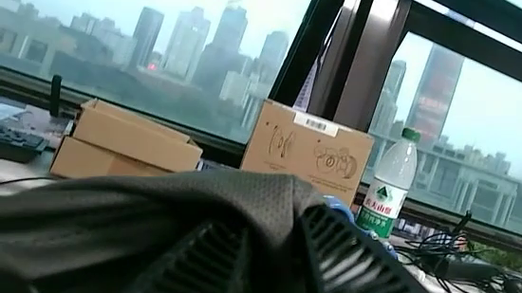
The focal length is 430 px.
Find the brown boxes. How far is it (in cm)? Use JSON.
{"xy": [304, 148], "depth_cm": 67.2}
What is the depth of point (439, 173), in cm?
103.2
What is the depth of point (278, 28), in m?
0.896
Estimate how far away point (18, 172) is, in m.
0.559
